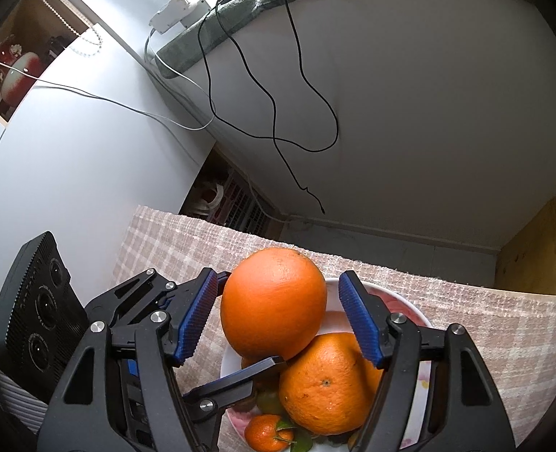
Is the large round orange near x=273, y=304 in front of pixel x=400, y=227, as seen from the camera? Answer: Yep.
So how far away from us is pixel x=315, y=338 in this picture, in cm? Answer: The z-distance from the camera to pixel x=315, y=338 is 13.3 cm.
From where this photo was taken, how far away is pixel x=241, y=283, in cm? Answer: The distance from the camera to pixel x=241, y=283 is 11.8 cm.
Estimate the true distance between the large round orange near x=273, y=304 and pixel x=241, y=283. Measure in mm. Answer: Measured in 3D, the distance from the large round orange near x=273, y=304 to pixel x=241, y=283 is 22 mm.
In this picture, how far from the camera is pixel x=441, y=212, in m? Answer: Pixel x=441, y=212 is at a depth of 0.509 m.
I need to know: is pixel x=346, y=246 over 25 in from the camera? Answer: Yep.
